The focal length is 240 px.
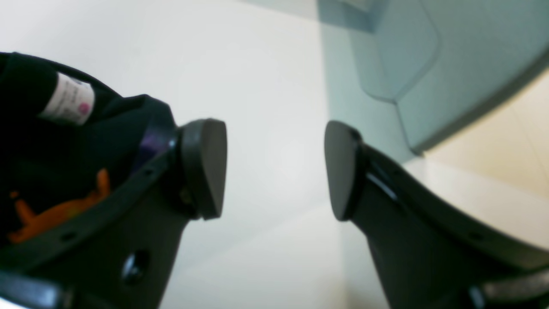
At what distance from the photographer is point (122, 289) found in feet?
0.197

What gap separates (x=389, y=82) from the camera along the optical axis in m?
0.407

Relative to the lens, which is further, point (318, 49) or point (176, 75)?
point (318, 49)

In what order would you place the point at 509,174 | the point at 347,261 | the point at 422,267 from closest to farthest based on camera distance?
the point at 422,267
the point at 347,261
the point at 509,174

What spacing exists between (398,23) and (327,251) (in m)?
0.405

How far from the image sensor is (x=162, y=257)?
0.253 feet

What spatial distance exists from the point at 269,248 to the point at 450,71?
30.8 cm

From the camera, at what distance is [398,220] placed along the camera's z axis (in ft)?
0.227

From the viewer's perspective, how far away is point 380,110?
37.3 centimetres

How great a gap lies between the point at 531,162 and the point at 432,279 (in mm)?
542

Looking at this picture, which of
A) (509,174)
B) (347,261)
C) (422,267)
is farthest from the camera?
(509,174)

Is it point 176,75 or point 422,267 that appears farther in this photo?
point 176,75

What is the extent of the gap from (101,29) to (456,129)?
1.596 feet

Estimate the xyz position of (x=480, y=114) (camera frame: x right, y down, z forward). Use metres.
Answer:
(0.232, -0.046, 0.263)

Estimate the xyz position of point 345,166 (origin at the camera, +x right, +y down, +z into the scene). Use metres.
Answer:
(0.028, 0.004, 0.092)

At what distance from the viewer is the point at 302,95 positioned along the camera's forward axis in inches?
13.73

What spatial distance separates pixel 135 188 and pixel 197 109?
23.4cm

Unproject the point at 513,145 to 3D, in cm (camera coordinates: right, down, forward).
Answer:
(42.8, -1.7, 41.6)

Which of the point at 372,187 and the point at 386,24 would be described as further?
the point at 386,24

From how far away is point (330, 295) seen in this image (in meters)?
0.220

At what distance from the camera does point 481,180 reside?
35.2cm

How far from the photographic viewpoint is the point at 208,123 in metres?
0.093

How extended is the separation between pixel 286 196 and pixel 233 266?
8.9 cm
